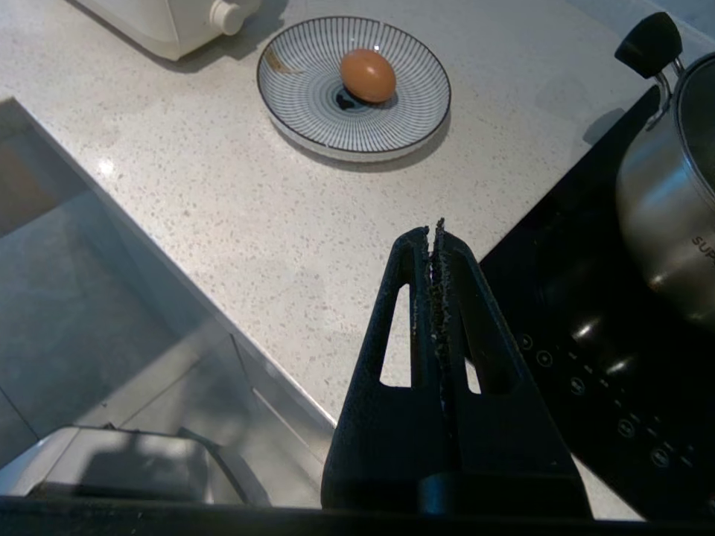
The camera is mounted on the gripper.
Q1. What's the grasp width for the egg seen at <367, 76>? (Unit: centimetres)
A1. 5.7 cm

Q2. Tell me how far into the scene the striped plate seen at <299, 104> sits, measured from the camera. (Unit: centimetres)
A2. 44.9 cm

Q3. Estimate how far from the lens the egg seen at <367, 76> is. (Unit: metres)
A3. 0.437 m

